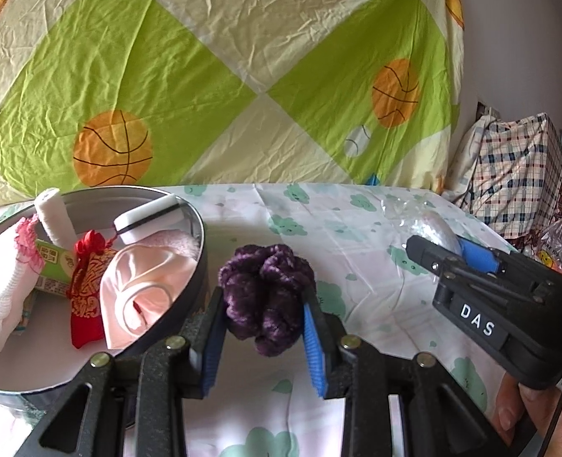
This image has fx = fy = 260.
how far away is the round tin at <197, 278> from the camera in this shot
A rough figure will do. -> 6 inches
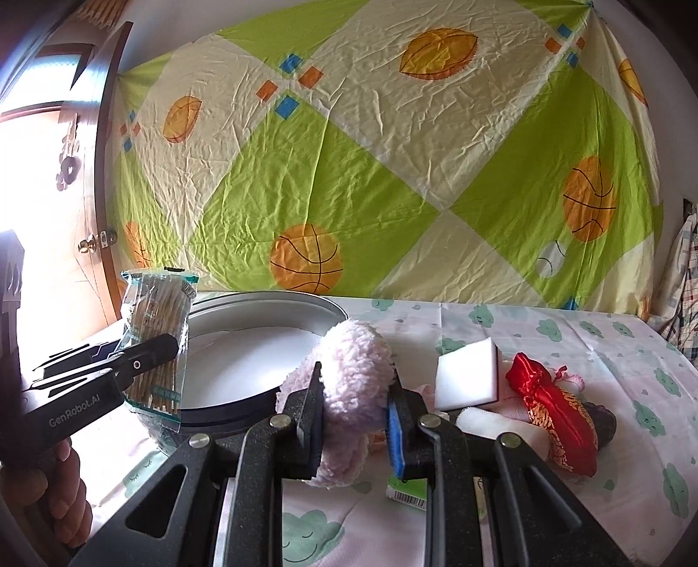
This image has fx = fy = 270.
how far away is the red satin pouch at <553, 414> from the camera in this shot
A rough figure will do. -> 5 inches
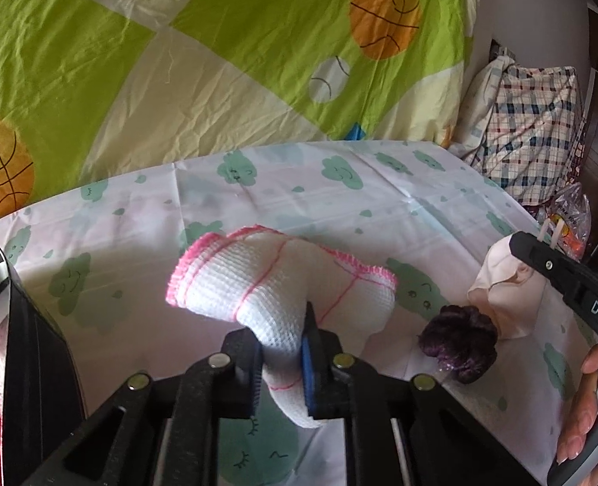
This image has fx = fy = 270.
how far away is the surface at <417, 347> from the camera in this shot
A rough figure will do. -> 6 inches
